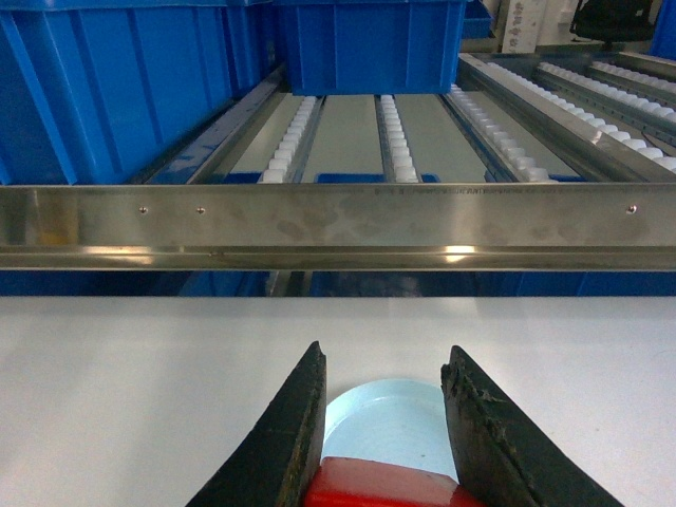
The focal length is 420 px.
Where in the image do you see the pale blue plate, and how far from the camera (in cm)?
(386, 417), 39.6 cm

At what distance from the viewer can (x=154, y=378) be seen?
17.27 inches

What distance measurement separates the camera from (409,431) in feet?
1.271

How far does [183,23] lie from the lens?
0.558 m

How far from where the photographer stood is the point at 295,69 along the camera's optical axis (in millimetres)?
788

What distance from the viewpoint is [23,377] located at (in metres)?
0.442

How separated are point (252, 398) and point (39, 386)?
225 millimetres

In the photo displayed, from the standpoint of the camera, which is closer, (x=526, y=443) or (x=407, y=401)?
(x=526, y=443)

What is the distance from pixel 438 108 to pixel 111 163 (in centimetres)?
61.2

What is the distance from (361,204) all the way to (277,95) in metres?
0.495

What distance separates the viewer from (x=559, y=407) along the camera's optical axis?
40.9 centimetres

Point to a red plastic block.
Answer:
(380,487)

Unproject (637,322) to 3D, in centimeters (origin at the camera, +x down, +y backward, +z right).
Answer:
(7.2, -49.1, 34.1)

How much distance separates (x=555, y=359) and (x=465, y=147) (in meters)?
0.384

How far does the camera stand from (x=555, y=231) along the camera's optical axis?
0.409 metres

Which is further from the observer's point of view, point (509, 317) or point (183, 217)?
point (509, 317)

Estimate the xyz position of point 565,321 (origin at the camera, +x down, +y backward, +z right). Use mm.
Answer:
(70, -493, 257)

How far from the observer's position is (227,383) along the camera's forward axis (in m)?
0.433

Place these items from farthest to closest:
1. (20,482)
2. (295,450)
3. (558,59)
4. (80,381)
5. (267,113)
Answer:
(558,59) > (267,113) > (80,381) > (20,482) > (295,450)
